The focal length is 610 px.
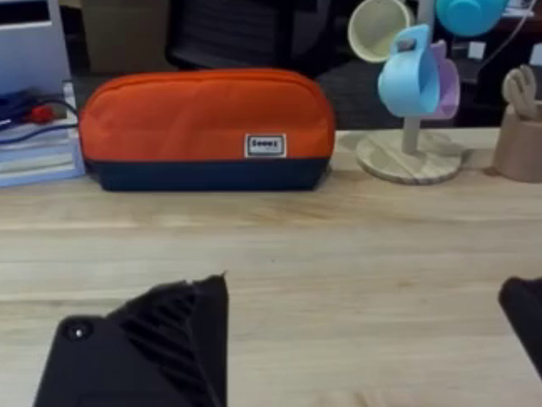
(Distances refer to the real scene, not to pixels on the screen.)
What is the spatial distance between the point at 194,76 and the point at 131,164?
0.318 feet

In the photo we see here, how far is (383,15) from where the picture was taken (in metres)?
0.553

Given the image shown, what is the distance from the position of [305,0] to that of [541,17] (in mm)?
756

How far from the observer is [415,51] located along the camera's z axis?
52.7 cm

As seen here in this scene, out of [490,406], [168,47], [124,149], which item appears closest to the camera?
[490,406]

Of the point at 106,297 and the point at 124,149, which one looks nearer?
the point at 106,297

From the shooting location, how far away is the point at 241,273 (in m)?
0.465

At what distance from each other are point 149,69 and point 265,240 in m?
2.816

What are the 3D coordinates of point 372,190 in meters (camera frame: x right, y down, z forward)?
(0.093, -0.012, 0.573)

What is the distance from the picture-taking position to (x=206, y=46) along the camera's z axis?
2.056 meters

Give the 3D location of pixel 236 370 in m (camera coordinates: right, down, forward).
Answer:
(-0.022, 0.107, 0.383)

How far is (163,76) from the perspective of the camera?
0.542 m

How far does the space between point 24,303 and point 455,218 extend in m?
0.360

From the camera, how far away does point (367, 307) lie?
0.438 metres

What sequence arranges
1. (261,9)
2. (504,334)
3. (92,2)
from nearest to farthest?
(504,334) < (261,9) < (92,2)

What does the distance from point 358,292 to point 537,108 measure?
27.7 cm

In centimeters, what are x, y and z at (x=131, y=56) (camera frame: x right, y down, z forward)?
(-71.3, -74.5, 311.1)

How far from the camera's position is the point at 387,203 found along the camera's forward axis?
55.4 cm

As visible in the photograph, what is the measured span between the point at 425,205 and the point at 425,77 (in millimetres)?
110

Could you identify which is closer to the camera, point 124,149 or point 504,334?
point 504,334

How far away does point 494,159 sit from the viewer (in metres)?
0.609

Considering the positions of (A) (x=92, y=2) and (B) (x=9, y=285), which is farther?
(A) (x=92, y=2)

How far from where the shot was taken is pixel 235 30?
1974mm
